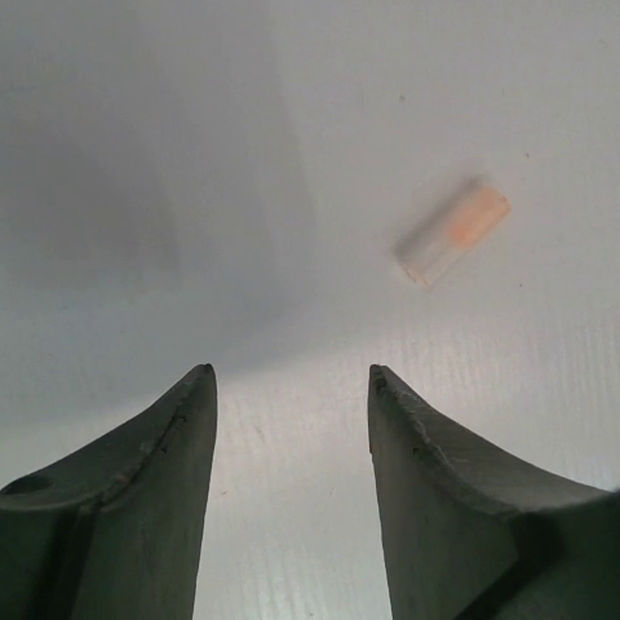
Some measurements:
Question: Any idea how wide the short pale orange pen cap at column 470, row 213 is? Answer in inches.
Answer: 0.7

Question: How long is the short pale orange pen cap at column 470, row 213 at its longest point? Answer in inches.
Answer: 1.7

